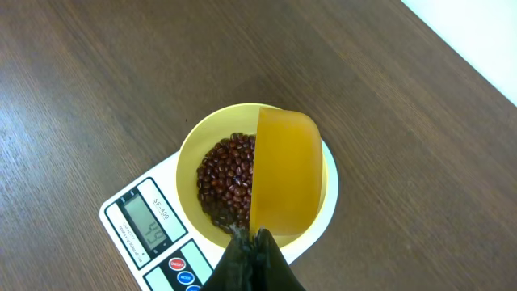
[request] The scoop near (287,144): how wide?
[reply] 1.2 inches
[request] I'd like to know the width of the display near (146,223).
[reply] 0.7 inches
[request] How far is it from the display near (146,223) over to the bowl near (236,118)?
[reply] 5.2 inches
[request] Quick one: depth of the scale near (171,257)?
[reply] 9.4 inches
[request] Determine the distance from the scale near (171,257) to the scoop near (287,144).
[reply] 7.3 inches
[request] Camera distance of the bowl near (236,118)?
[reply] 9.1 inches
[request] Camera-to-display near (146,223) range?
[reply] 9.7 inches
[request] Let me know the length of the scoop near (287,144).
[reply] 2.2 inches
